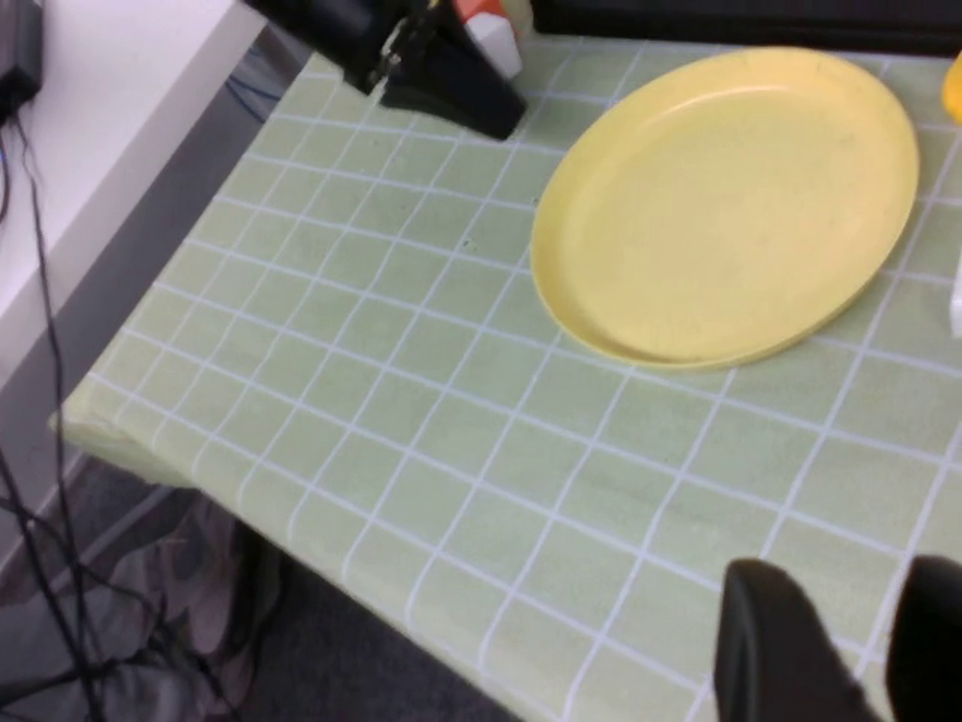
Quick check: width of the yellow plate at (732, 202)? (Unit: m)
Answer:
roughly 0.184 meters
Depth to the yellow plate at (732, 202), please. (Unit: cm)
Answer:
roughly 44.5 centimeters
